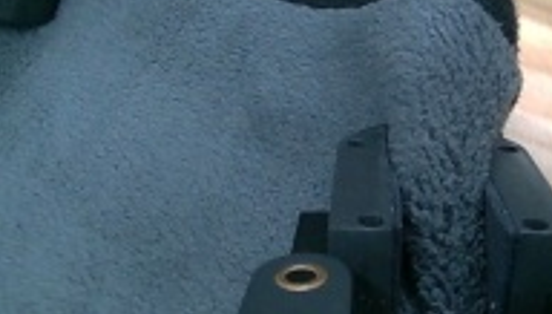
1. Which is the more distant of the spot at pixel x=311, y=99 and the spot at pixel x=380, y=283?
spot at pixel x=311, y=99
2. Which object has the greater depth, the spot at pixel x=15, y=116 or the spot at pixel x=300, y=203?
spot at pixel x=15, y=116
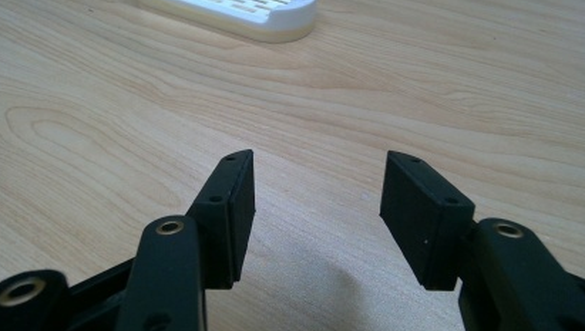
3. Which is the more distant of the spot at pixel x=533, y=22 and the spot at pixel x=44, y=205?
spot at pixel x=533, y=22
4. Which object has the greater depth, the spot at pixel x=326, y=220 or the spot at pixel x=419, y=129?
spot at pixel x=419, y=129
